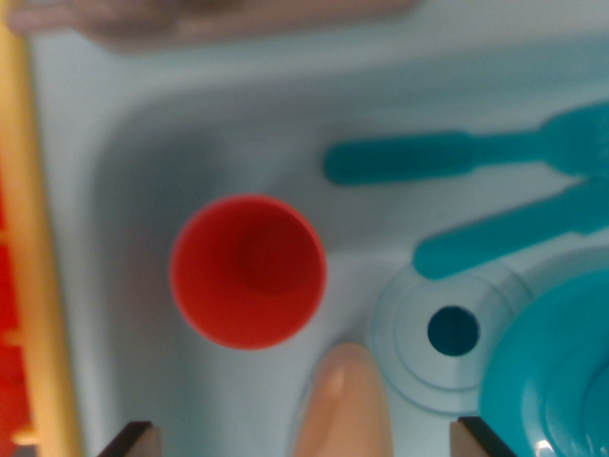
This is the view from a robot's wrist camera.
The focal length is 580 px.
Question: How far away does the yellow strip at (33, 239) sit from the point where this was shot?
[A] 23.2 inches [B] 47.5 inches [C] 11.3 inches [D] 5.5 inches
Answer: D

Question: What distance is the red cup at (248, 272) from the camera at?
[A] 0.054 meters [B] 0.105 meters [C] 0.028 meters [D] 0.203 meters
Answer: D

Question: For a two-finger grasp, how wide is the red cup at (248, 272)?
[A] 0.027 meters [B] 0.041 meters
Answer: B

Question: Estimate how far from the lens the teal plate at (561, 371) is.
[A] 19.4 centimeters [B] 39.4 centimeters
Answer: A

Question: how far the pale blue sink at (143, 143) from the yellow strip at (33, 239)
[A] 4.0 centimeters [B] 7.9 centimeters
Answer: A

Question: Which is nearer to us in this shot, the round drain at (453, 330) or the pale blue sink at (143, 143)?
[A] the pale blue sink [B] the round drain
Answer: A

